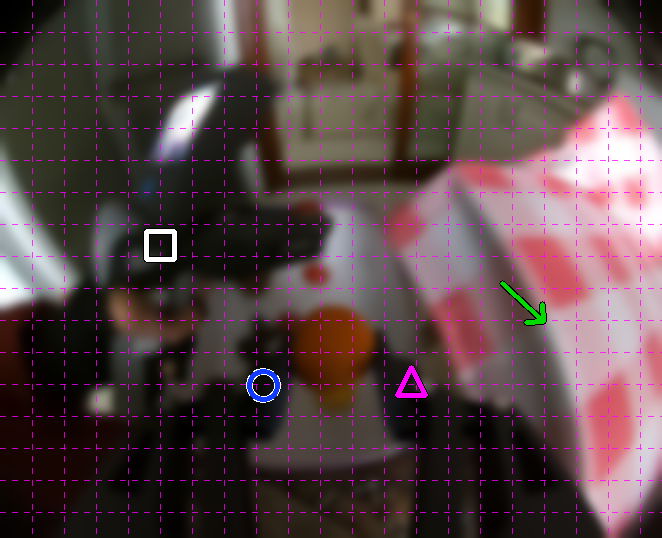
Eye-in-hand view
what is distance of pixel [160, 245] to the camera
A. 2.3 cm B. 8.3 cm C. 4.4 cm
B. 8.3 cm
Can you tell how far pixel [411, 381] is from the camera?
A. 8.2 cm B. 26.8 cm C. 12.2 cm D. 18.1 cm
A. 8.2 cm
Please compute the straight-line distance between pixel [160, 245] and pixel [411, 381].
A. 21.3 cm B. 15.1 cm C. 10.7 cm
C. 10.7 cm
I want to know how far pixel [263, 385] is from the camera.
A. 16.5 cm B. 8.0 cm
B. 8.0 cm
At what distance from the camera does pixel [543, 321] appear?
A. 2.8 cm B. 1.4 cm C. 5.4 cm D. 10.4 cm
D. 10.4 cm
